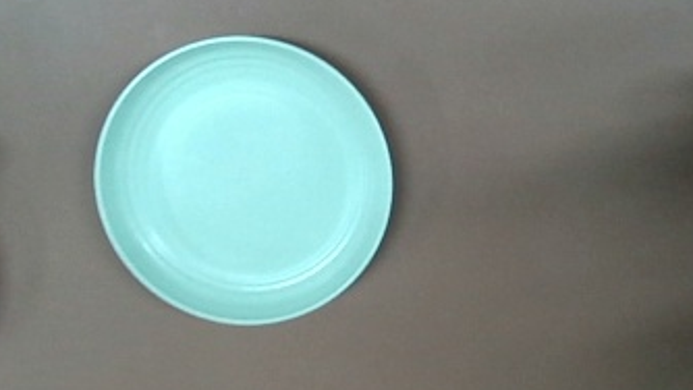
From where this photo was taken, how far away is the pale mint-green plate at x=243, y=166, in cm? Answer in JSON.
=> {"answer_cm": 55.3}
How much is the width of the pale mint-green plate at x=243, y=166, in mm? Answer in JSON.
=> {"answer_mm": 197}
